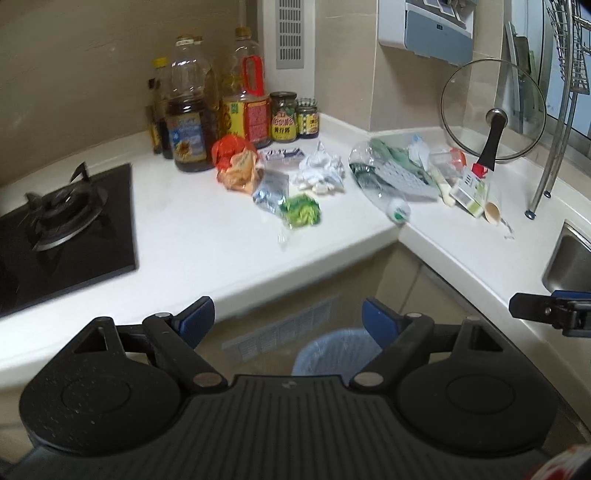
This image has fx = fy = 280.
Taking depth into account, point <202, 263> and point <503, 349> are 329 mm apart.
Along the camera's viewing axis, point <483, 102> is 643 mm out.
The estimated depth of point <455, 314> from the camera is 373 mm.
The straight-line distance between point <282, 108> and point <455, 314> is 567 mm.
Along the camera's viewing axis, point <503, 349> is 61 mm out.
